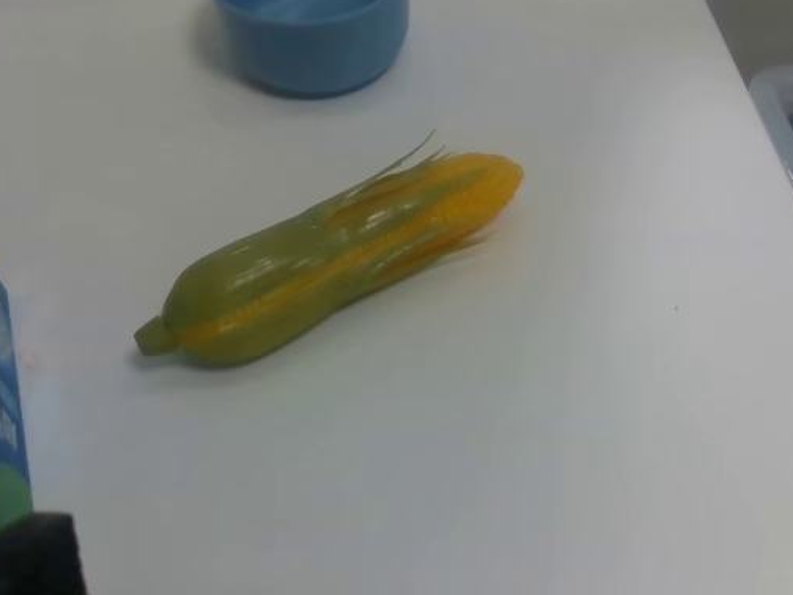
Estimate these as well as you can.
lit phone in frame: no
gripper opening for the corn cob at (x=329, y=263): 4.8 centimetres
